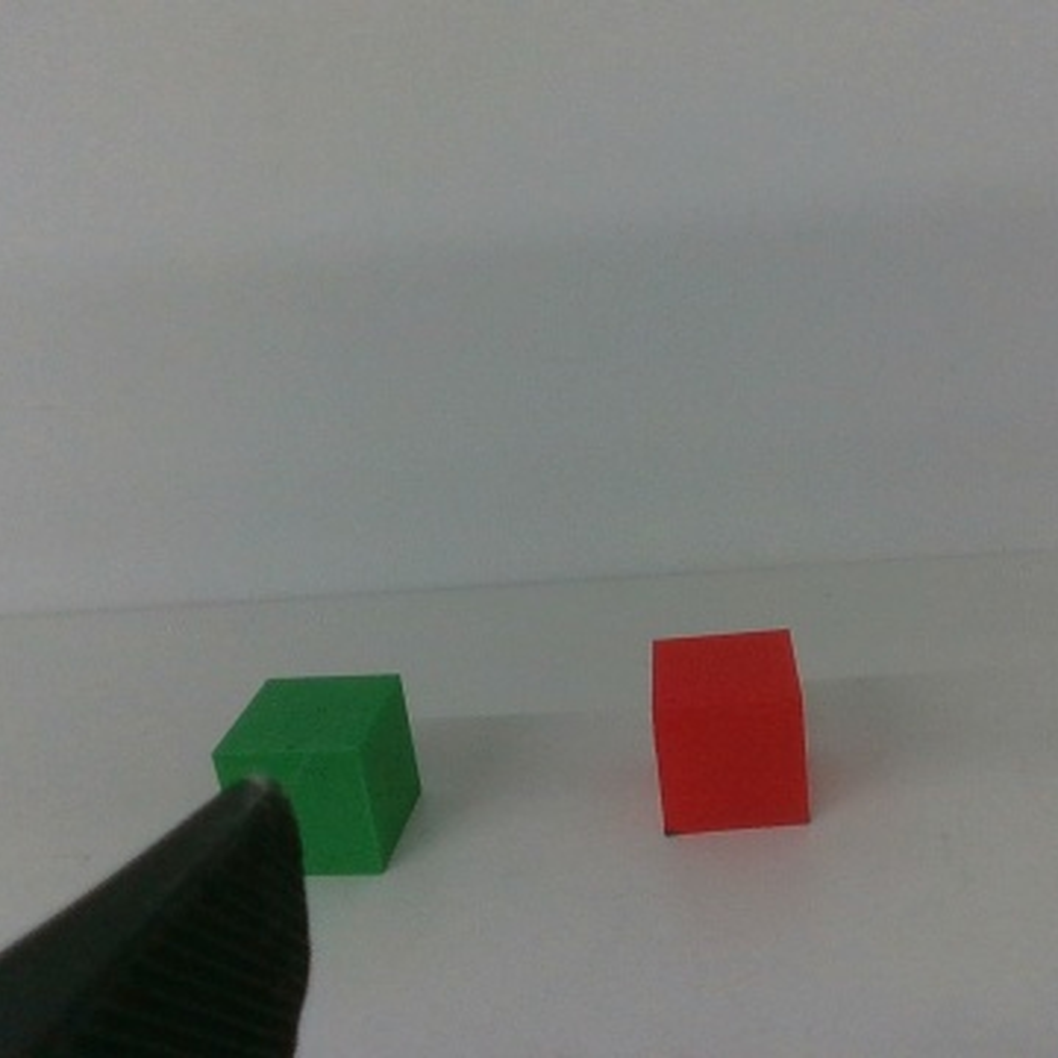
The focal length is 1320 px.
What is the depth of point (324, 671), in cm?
60.2
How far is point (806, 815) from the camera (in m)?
0.446
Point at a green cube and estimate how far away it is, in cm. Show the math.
Pixel: (318, 736)
Edge pixels: (317, 677), (317, 874)
Size in the image = 874 − 677 = 197 px
Physical size ≈ 6.8 cm
Distance from the camera = focal length × physical size / size in the image = 1320 × 6.8 / 197 = 45.6 cm
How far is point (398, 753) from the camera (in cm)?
47.4
